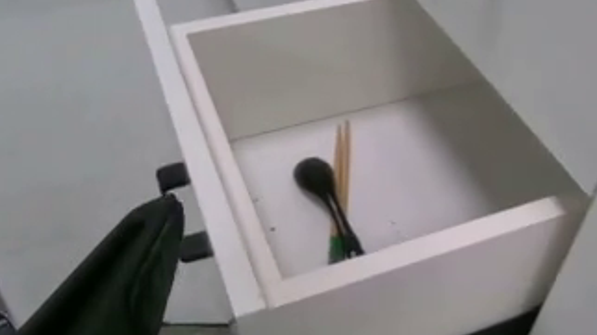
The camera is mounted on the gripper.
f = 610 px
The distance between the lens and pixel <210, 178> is 0.372 metres.
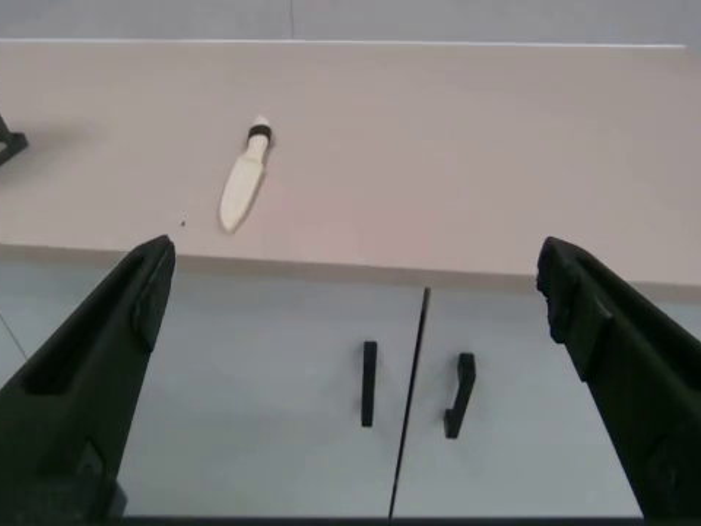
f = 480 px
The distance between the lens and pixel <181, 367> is 0.468 metres.
